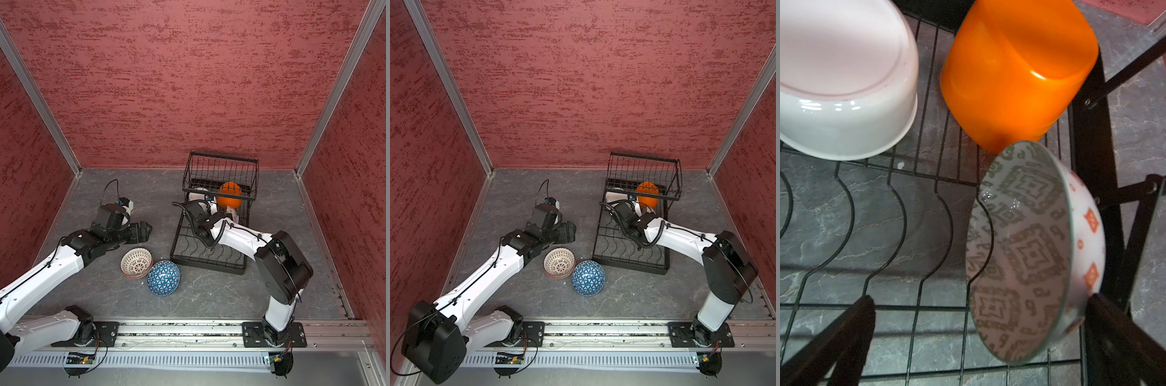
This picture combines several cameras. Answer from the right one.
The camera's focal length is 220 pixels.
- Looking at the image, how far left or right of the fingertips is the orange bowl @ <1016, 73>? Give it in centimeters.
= 2.7 right
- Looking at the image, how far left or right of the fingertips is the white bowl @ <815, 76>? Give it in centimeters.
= 8.2 left
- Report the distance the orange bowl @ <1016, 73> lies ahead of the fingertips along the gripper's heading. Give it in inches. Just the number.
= 3.6
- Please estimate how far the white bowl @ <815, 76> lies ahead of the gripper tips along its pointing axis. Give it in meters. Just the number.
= 0.065
